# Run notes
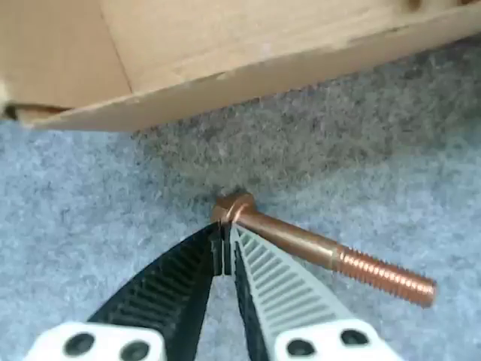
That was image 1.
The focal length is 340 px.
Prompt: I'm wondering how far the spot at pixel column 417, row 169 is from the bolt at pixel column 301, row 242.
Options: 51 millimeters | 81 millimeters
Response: 51 millimeters

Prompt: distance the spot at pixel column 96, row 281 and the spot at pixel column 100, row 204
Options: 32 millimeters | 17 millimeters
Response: 32 millimeters

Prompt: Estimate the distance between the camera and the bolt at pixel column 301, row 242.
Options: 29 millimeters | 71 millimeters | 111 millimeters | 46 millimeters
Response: 111 millimeters

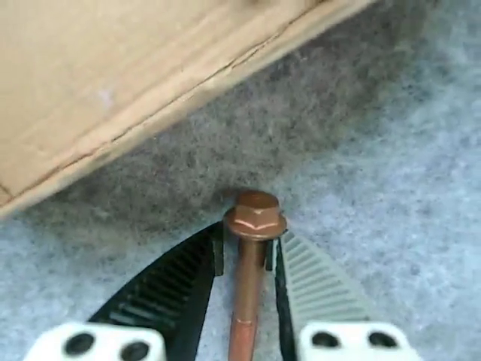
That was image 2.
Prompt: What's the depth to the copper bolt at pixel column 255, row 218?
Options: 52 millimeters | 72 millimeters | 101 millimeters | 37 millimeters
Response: 101 millimeters

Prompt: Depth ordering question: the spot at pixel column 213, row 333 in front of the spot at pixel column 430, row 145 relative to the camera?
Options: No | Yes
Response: No

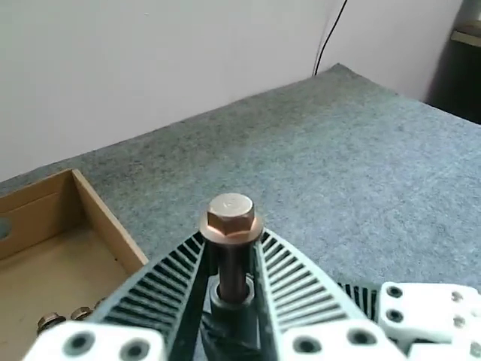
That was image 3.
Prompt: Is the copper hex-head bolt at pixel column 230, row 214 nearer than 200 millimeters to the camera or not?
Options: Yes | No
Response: Yes

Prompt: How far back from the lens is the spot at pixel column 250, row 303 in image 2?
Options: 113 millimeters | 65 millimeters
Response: 113 millimeters

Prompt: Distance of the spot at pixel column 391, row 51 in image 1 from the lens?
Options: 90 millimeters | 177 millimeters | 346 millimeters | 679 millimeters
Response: 90 millimeters

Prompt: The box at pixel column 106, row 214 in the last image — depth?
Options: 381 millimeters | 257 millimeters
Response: 257 millimeters

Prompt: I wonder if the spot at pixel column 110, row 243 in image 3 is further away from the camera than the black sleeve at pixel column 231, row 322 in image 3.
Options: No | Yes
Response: Yes

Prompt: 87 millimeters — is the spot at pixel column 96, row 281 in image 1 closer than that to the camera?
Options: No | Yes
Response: No

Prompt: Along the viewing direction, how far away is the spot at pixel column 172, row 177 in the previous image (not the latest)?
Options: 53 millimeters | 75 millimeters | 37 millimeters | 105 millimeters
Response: 105 millimeters

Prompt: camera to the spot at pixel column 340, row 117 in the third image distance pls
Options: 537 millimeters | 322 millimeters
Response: 537 millimeters

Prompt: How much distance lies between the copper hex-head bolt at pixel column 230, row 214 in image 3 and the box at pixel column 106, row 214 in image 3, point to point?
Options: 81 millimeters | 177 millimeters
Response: 177 millimeters

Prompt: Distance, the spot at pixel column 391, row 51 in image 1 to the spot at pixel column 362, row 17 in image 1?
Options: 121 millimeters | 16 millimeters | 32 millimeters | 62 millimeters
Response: 32 millimeters

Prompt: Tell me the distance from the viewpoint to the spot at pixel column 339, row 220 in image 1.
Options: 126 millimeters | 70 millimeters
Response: 126 millimeters

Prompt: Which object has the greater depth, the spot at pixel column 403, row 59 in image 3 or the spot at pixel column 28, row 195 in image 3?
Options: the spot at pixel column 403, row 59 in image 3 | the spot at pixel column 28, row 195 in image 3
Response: the spot at pixel column 403, row 59 in image 3

